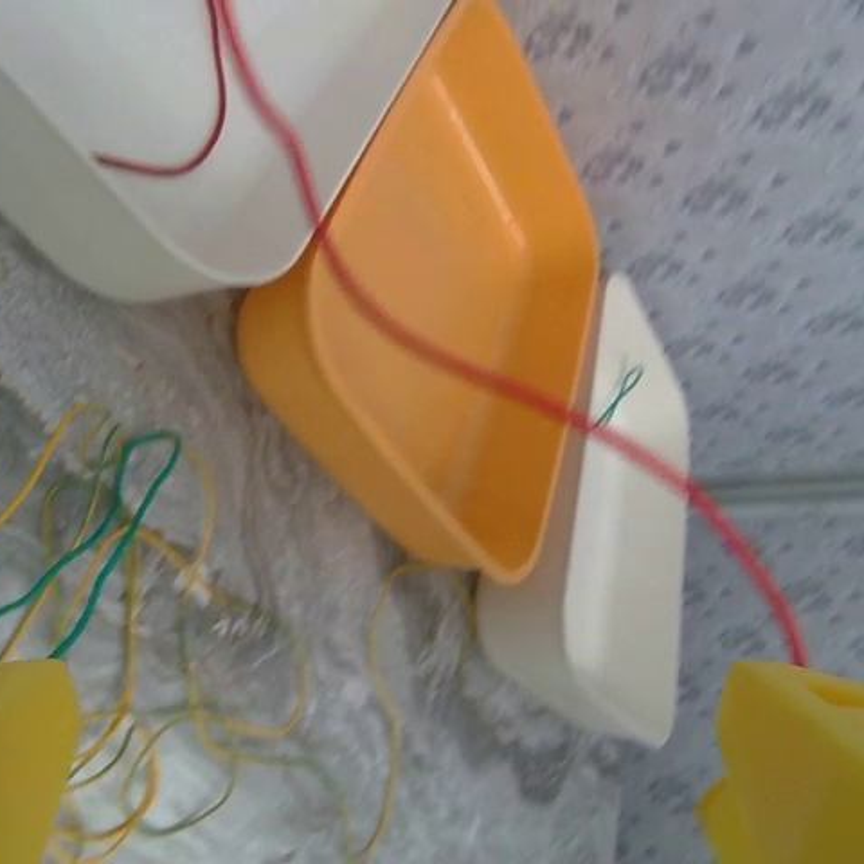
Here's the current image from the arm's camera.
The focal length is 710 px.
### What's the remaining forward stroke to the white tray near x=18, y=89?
15.2 cm.

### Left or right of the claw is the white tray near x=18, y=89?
Left.

